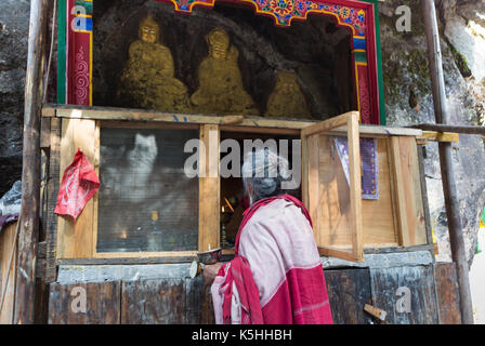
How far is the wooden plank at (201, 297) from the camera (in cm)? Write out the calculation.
Edges: (199, 276), (204, 324)
Actual size ~ 37.9 cm
Size in pixels = sqrt((204 - 199)**2 + (324 - 276)**2) = 48 px
Focal length ~ 370 px
Depth = focal length * actual size / size in pixels = 370 * 37.9 / 48 = 292.1 cm
